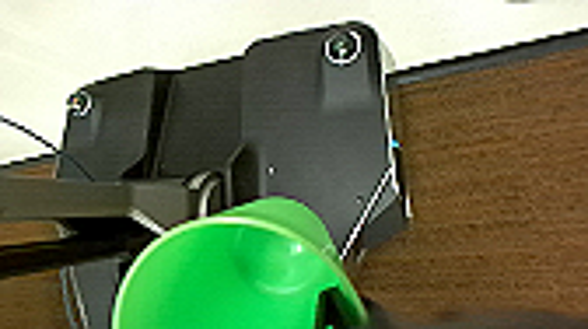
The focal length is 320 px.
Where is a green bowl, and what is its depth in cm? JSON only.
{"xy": [232, 271], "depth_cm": 17.7}
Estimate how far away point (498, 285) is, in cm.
62.2
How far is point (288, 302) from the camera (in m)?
0.175
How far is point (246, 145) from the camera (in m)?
0.491
